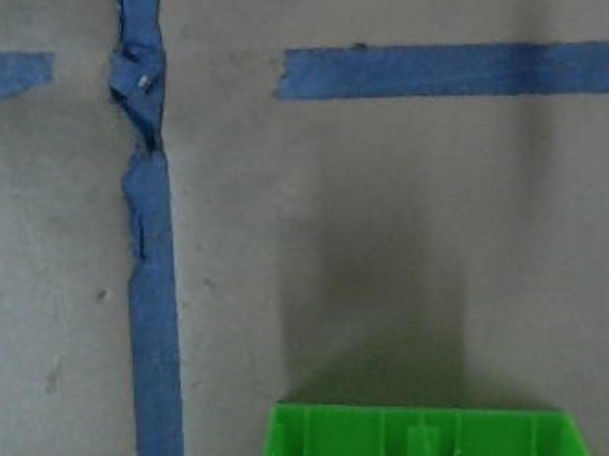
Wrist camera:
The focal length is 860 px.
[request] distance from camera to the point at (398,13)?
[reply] About 16.5 cm.
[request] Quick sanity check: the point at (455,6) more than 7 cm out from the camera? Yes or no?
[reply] Yes.
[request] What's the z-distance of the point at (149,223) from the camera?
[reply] About 17.8 cm.
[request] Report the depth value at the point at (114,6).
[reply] About 16.8 cm.
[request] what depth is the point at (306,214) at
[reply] About 17.6 cm.
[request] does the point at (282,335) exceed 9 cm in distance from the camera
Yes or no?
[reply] Yes.
